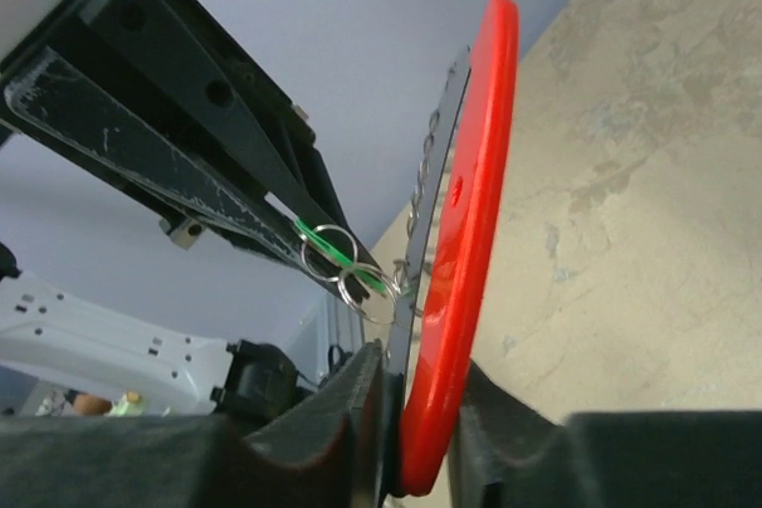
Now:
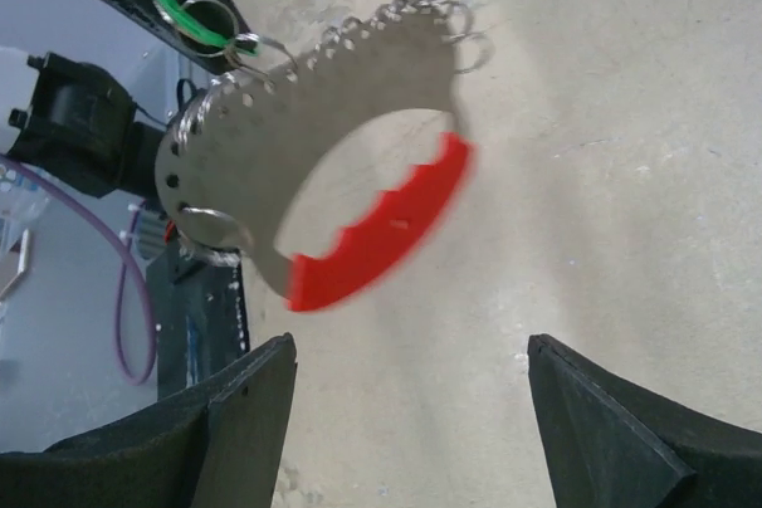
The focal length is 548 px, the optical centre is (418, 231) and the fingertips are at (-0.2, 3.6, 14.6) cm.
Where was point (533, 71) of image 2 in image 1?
[630, 327]
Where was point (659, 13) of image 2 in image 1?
[727, 274]
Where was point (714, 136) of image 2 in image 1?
out of view
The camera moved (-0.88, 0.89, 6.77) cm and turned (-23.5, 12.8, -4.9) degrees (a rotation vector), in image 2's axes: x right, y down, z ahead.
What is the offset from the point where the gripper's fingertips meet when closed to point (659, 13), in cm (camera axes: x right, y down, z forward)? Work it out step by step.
In image 1: (727, 274)
Lens distortion: small
With the camera's turn undone = (727, 274) rotated by (23.5, -12.8, 4.9) degrees = (595, 69)
Shift in x = 595 - 659 = -64 px
Pixels from centre = 595 - 418 = 177 px
Depth = (focal length · move right - pixels from centre · move ahead) / shift = (548 · (-0.88) - 177 · 6.77) / (-64) = (-482.24 - 1198.29) / (-64) = -1680.53 / (-64) = 26.3 cm
Right of the camera ≈ 11.7 cm
Down from the camera ≈ -10.5 cm
From the fingertips = (right, down, depth) - fingertips = (11.7, -10.5, 26.3) - (-0.2, 3.6, 14.6) = (11.9, -14.1, 11.7) cm
If I closed now, would that point be between the fingertips? no
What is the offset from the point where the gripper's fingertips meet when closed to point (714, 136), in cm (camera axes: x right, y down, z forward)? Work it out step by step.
In image 1: out of view, so can't triangulate
Depth by eye ≈ 23.2 cm
Right of the camera ≈ 12.7 cm
Down from the camera ≈ -4.1 cm
From the fingertips = (right, down, depth) - fingertips = (12.7, -4.1, 23.2) - (-0.2, 3.6, 14.6) = (12.9, -7.7, 8.6) cm
If I closed now, would that point be between the fingertips? no
